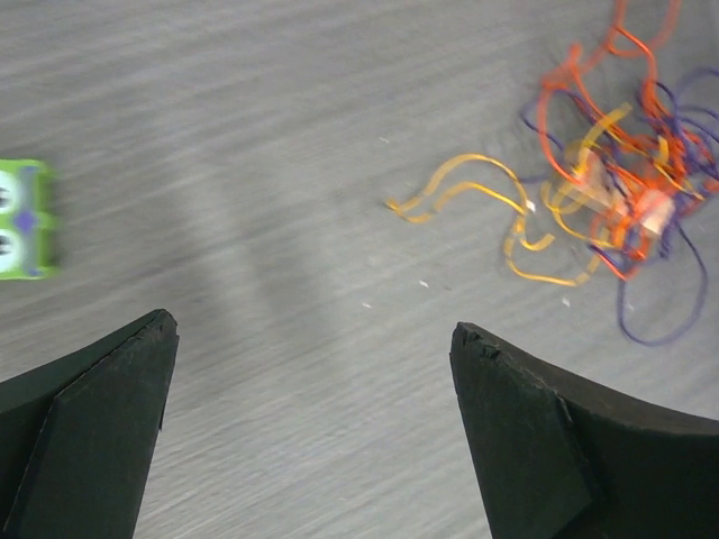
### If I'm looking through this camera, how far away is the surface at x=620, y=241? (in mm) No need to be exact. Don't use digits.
three hundred ten millimetres

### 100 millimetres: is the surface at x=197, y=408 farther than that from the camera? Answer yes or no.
yes

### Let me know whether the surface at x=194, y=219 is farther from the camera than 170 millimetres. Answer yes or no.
yes

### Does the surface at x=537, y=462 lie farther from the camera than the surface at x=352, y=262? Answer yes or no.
no

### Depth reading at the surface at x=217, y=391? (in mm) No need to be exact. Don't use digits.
two hundred twenty-eight millimetres

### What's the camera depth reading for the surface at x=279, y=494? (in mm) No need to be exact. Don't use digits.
two hundred forty-one millimetres

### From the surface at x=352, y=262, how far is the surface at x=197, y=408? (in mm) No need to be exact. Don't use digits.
one hundred four millimetres

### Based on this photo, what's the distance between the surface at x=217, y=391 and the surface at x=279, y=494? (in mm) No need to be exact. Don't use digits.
sixty-three millimetres

